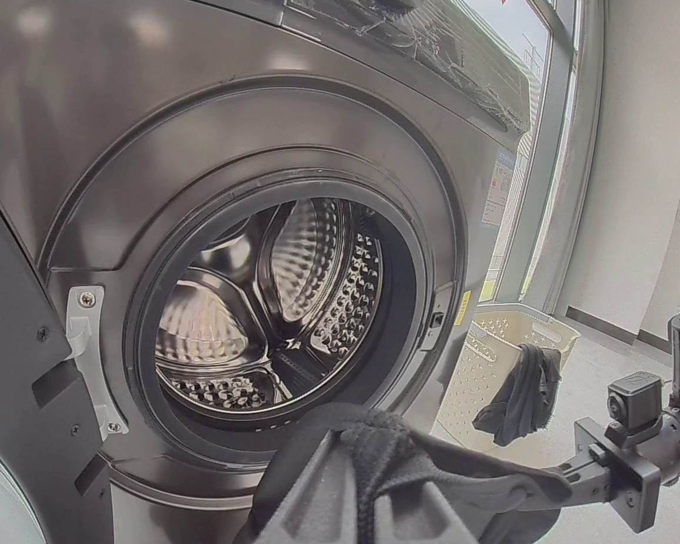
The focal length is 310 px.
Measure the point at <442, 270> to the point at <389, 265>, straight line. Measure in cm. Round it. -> about 7 cm
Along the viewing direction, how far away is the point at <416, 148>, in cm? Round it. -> about 28 cm
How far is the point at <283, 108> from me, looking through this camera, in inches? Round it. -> about 8 in
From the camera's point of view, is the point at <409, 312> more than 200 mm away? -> yes
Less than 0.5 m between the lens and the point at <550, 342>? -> no
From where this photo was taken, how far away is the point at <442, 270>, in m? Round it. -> about 0.38 m
